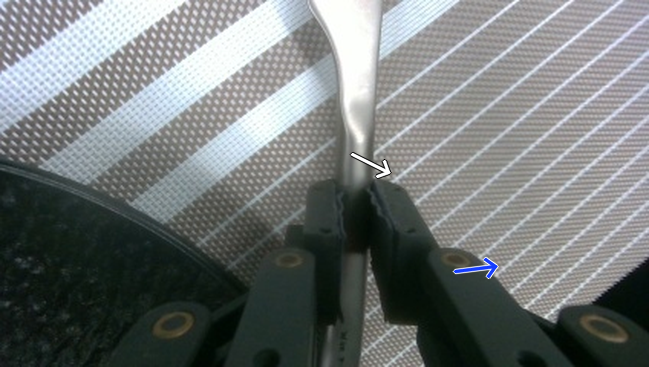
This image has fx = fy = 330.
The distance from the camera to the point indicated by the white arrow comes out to 11.9 centimetres.
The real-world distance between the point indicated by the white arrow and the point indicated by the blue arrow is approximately 6.7 centimetres.
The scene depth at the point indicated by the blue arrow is 14.1 centimetres.
